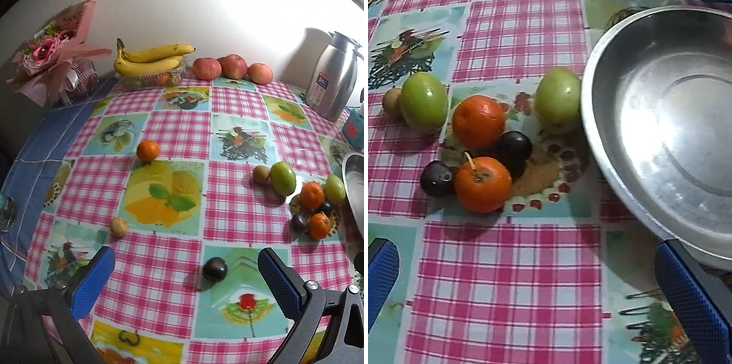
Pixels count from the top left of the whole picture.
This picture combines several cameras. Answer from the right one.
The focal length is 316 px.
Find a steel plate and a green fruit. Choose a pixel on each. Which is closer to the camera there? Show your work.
Steel plate: pixel (713, 247), depth: about 16.9 cm
Green fruit: pixel (558, 99), depth: about 21.4 cm
Depths: 16.9 < 21.4
Answer: steel plate
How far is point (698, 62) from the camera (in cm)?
25.5
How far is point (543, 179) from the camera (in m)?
0.219
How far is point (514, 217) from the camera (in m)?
0.209
